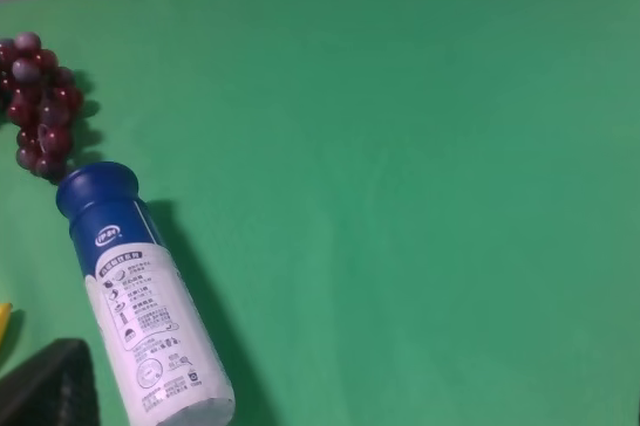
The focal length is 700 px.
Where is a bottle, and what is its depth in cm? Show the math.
Location: (142, 314)
Endpoints: (98, 321), (188, 292)
Size in pixels = √((188 − 98)² + (321 − 292)²) = 95 px
Physical size ≈ 4.7 cm
Distance from the camera = focal length × physical size ÷ size in pixels = 700 × 4.7 ÷ 95 = 34.6 cm
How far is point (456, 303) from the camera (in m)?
0.391
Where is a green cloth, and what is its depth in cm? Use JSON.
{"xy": [433, 192], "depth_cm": 44.5}
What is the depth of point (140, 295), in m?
0.360
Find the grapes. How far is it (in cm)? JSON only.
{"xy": [25, 100], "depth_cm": 47.9}
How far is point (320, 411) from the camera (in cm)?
35.7
